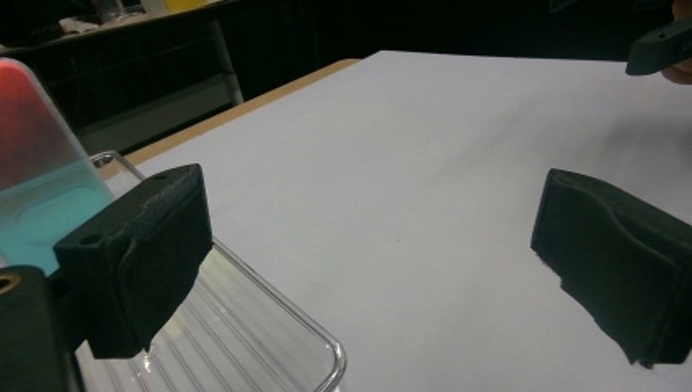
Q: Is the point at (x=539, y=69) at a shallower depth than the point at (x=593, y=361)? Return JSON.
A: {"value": false}
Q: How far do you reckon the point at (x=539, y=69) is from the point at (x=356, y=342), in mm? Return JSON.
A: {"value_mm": 460}
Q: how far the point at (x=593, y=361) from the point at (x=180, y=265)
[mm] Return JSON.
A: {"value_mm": 189}
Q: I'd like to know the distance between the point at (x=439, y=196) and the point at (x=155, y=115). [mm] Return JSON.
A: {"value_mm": 1733}
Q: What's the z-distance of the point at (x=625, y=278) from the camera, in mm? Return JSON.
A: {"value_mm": 68}
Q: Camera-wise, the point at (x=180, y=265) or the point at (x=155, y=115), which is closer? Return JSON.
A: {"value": "point at (x=180, y=265)"}
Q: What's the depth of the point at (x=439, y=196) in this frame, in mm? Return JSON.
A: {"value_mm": 286}
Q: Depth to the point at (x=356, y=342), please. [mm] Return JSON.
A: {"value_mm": 191}
